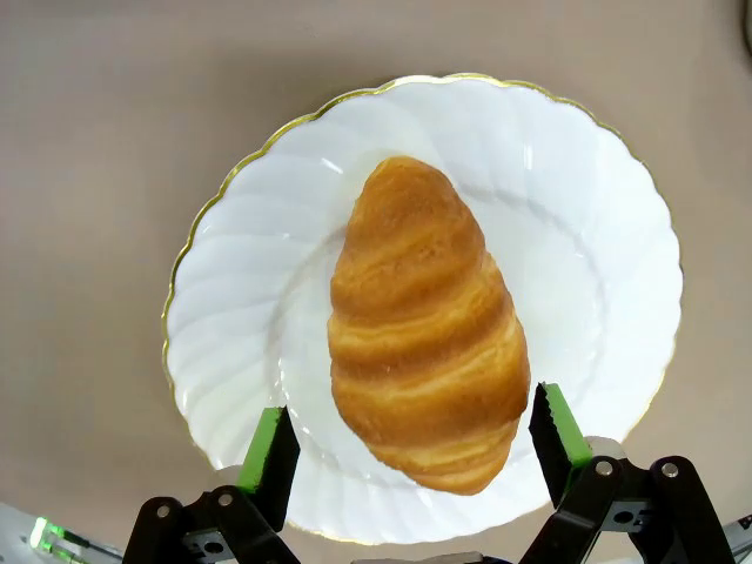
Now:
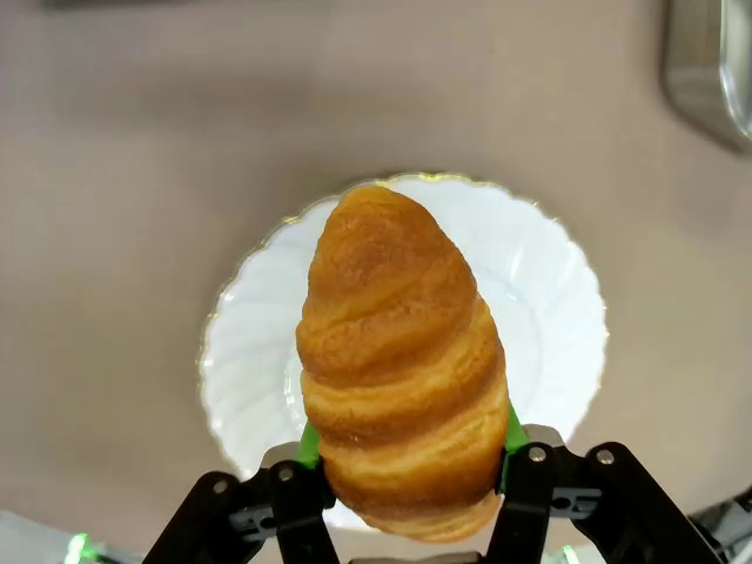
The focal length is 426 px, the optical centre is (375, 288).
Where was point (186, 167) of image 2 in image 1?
[171, 50]
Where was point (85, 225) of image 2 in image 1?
[42, 128]
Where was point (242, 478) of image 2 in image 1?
[218, 467]
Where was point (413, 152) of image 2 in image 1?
[473, 52]
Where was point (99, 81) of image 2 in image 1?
out of view
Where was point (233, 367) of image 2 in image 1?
[209, 322]
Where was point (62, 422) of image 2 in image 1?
[12, 380]
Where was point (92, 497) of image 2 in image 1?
[47, 471]
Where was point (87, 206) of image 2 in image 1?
[47, 104]
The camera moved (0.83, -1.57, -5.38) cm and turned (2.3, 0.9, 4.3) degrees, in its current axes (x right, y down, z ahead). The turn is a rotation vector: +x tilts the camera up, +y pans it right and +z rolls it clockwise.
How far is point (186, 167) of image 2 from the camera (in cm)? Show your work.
In image 1: (171, 50)
Lens distortion: too large to triangulate
Estimated depth ≈ 17.1 cm
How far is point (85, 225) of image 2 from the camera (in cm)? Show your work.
In image 1: (42, 128)
Lens distortion: too large to triangulate
Estimated depth ≈ 17.2 cm
